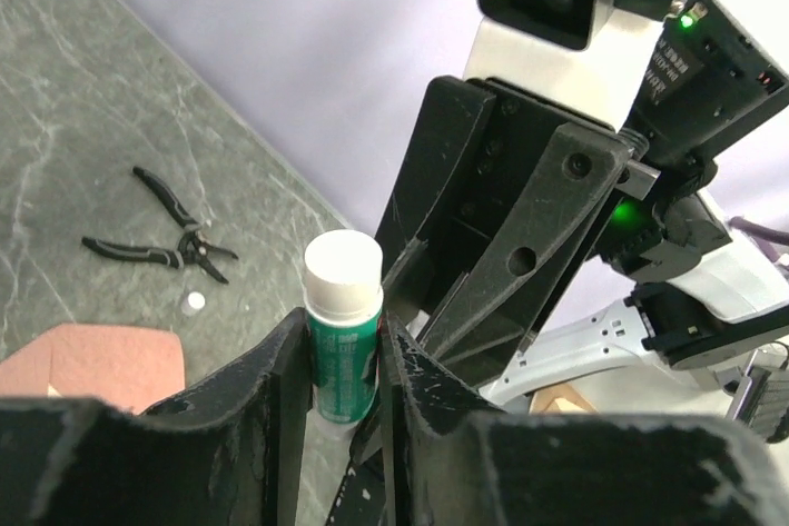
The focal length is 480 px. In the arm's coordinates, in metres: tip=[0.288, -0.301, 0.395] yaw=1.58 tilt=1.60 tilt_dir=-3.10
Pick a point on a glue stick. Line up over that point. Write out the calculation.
Glue stick: at (343, 284)
Going straight down, the gripper lands: below the picture
Gap right in the picture ≈ -0.025 m
Gap up in the picture ≈ -0.020 m, ignoring height (the point only appears above the landing spot because of the viewpoint)
Picture right, in the arm's axes = (cos(yaw), sin(yaw)) = (cos(1.58), sin(1.58)) = (-0.009, 1.000)
Picture up, in the arm's axes = (-sin(yaw), cos(yaw)) = (-1.000, -0.009)
Move = gap right * picture right + gap up * picture up = -0.025 * (-0.009, 1.000) + (-0.020) * (-1.000, -0.009) = (0.020, -0.025) m
New position = tip + move = (0.288, -0.301) + (0.020, -0.025) = (0.308, -0.326) m
Length of the move = sqrt(0.020^2 + (-0.025)^2) = 0.032 m
Already lined up (within 0.02 m)? 0.032 >= 0.02, so no
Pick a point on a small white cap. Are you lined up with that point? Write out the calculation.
Small white cap: at (191, 303)
Going straight down, the gripper lands: below the picture
Gap right in the picture ≈ 0.040 m
Gap up in the picture ≈ 0.229 m
Picture right, in the arm's axes = (cos(yaw), sin(yaw)) = (cos(1.58), sin(1.58)) = (-0.009, 1.000)
Picture up, in the arm's axes = (-sin(yaw), cos(yaw)) = (-1.000, -0.009)
Move = gap right * picture right + gap up * picture up = 0.040 * (-0.009, 1.000) + 0.229 * (-1.000, -0.009) = (-0.229, 0.038) m
New position = tip + move = (0.288, -0.301) + (-0.229, 0.038) = (0.059, -0.263) m
Length of the move = sqrt((-0.229)^2 + 0.038^2) = 0.232 m
Lined up (within 0.02 m)? 0.232 >= 0.02, so no
